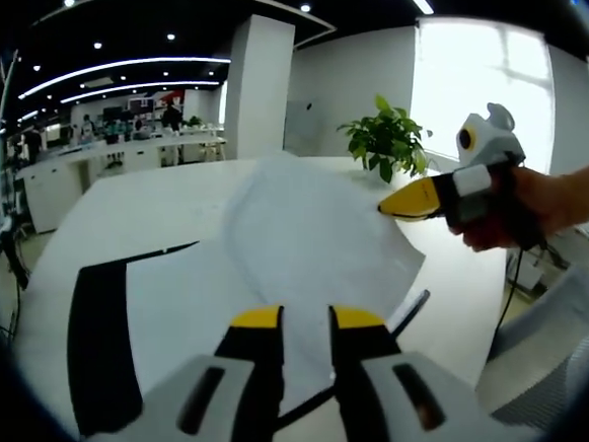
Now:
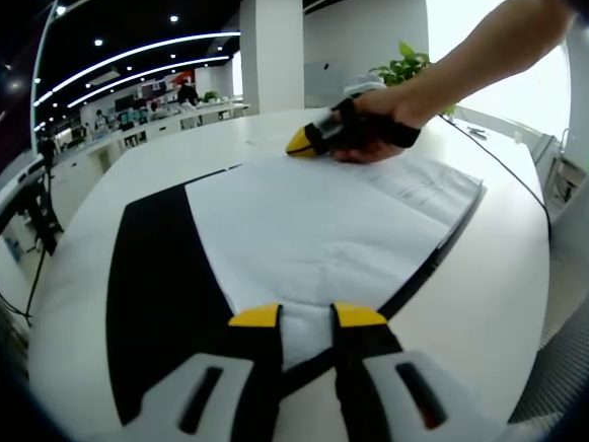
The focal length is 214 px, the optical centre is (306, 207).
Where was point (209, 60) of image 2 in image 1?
[199, 83]
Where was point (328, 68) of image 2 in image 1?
[311, 108]
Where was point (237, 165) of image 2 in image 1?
[175, 247]
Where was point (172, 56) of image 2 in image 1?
[165, 73]
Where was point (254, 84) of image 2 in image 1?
[235, 120]
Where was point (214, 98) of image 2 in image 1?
[198, 125]
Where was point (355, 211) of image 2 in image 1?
hidden
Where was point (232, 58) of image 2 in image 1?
[222, 84]
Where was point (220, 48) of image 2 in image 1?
[211, 73]
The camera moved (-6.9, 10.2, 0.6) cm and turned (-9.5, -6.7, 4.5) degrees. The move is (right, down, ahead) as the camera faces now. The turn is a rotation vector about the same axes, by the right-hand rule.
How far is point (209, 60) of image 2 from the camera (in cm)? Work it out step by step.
In image 1: (199, 83)
Lens distortion: too large to triangulate
Estimated depth: about 501.4 cm
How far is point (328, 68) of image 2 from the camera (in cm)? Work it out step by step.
In image 1: (311, 108)
Lens distortion: too large to triangulate
Estimated depth: about 292.6 cm
